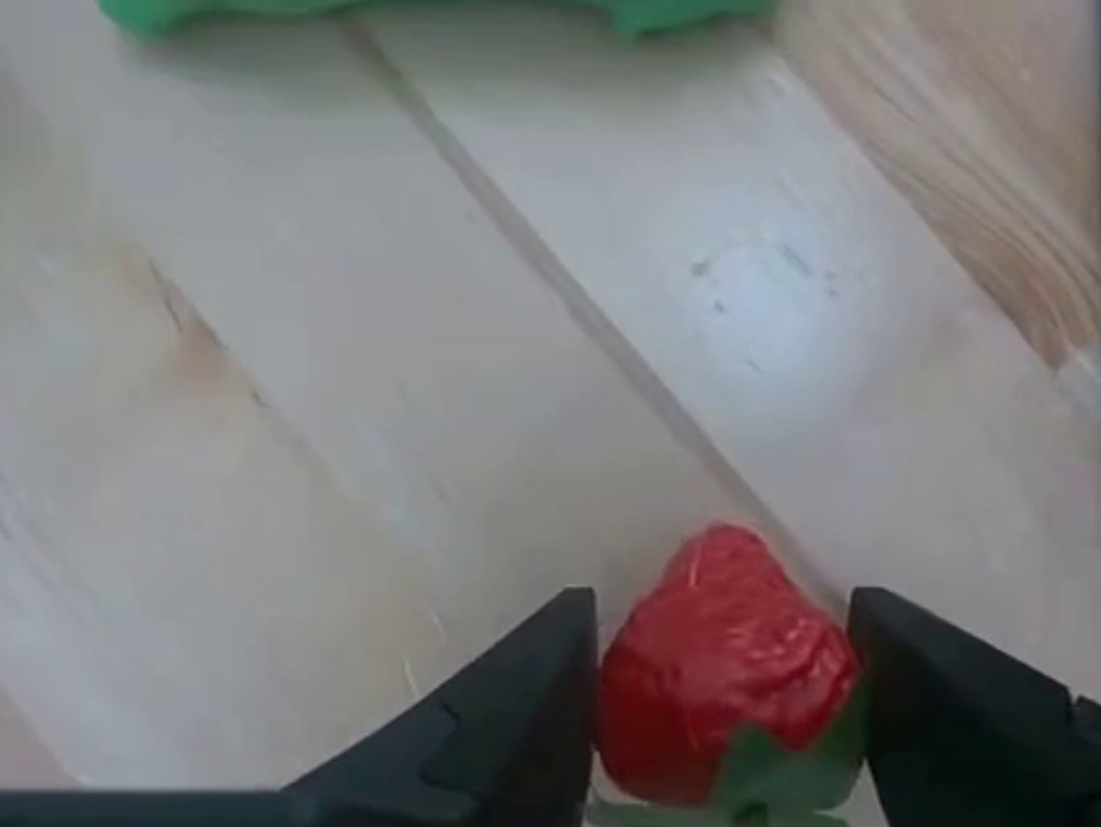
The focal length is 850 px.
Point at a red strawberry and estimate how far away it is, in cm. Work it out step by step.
Position in the image: (731, 656)
Opposite edges: (607, 769), (802, 595)
Span in the image = sqrt((802 - 607)**2 + (769 - 595)**2) = 261 px
Physical span ~ 2.9 cm
Distance = focal length * physical span / span in the image = 850 * 2.9 / 261 = 9.4 cm
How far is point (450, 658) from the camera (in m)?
0.116
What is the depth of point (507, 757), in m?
0.064
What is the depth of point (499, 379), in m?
0.119
